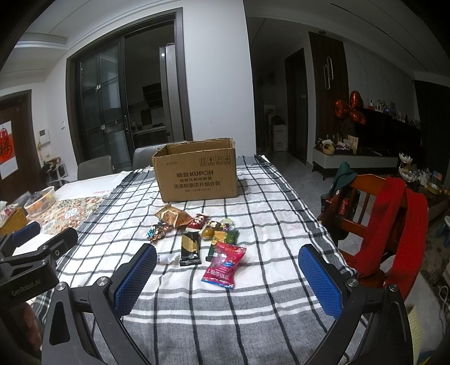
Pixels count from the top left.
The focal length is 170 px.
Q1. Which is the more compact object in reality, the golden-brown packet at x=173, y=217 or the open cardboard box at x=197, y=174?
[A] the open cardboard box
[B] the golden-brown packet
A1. B

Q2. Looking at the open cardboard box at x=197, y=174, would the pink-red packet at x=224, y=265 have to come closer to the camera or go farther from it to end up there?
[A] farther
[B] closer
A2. A

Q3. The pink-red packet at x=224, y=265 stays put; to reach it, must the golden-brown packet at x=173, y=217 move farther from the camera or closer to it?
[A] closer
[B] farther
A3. A

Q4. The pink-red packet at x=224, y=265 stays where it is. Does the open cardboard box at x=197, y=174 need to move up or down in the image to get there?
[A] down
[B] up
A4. A

